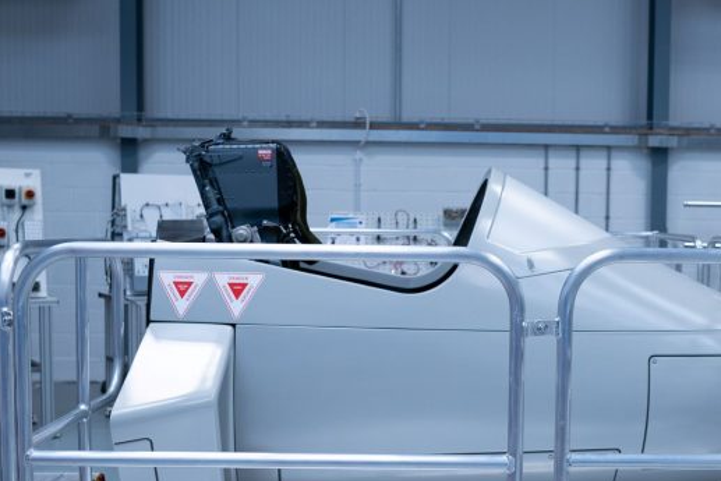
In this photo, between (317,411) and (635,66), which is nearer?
(317,411)

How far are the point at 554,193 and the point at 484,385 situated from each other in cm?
656

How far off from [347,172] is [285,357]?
655 centimetres

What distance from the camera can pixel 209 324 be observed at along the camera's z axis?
324 centimetres

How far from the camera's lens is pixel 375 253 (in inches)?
89.2

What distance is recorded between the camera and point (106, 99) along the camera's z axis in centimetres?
998

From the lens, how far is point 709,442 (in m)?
3.35

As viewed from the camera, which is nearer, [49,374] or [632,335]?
[632,335]

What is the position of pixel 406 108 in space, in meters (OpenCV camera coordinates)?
(0.48, -1.33, 9.80)

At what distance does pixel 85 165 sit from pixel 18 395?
7873 millimetres

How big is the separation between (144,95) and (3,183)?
2.49 m

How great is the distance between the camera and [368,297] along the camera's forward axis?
3244mm

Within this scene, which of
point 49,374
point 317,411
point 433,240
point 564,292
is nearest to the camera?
point 564,292

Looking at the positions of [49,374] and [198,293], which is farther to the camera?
[49,374]

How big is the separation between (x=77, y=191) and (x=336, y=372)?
718 cm

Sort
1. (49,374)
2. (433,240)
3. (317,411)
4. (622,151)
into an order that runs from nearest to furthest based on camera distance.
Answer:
(317,411) < (49,374) < (433,240) < (622,151)

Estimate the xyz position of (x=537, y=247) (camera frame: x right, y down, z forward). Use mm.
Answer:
(650, 26, 3484)

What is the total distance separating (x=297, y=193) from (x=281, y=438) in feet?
3.65

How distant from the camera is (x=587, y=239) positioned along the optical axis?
3559 millimetres

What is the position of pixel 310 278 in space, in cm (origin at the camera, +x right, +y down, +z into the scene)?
(-16, 13, 324)

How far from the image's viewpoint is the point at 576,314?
3358 mm

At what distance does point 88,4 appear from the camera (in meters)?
9.99

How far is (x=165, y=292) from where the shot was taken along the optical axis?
328 centimetres
